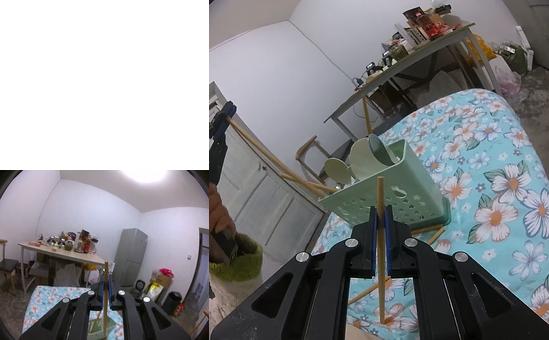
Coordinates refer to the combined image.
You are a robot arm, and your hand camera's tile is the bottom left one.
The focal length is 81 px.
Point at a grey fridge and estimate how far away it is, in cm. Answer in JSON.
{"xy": [130, 256], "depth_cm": 202.5}
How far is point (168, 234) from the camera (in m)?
1.612
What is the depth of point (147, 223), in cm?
233.3
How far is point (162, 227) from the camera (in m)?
1.796
